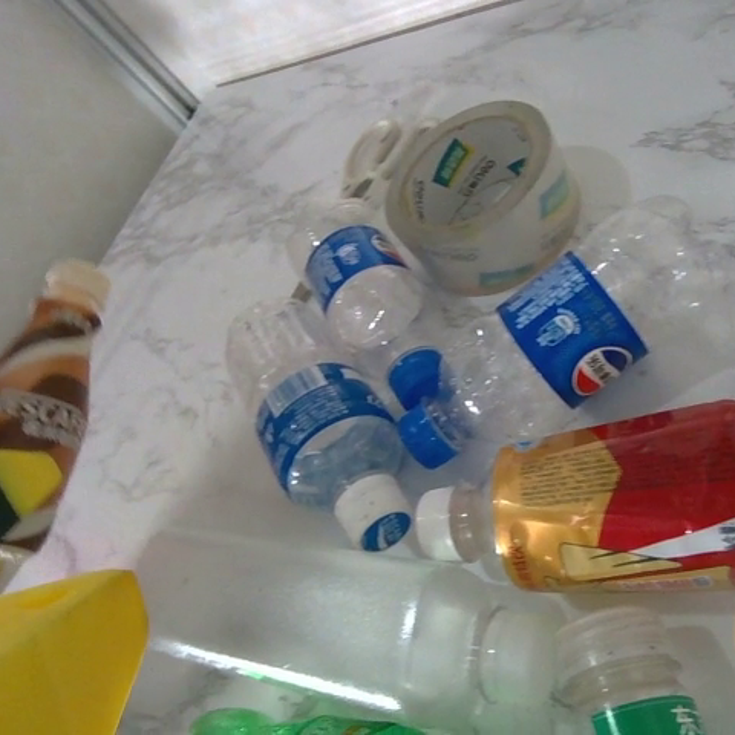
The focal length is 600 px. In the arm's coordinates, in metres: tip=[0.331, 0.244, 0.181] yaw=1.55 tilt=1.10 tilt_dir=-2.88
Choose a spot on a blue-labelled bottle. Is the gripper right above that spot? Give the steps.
Blue-labelled bottle: pixel (326, 432)
Where the gripper would land: (635, 690)
Error right in the picture: about -0.114 m
Error up in the picture: about 0.107 m
Picture right, in the arm's axes = (cos(yaw), sin(yaw)) = (cos(1.55), sin(1.55)) = (0.021, 1.000)
Picture up, in the arm's axes = (-sin(yaw), cos(yaw)) = (-1.000, 0.021)
Move = error right * picture right + error up * picture up = -0.114 * (0.021, 1.000) + 0.107 * (-1.000, 0.021) = (-0.109, -0.112) m
Goal = tip + move = (0.331, 0.244) + (-0.109, -0.112) = (0.222, 0.132) m
Length of the move = sqrt((-0.109)^2 + (-0.112)^2) = 0.156 m
Lined up (within 0.02 m)? 0.156 >= 0.02, so no
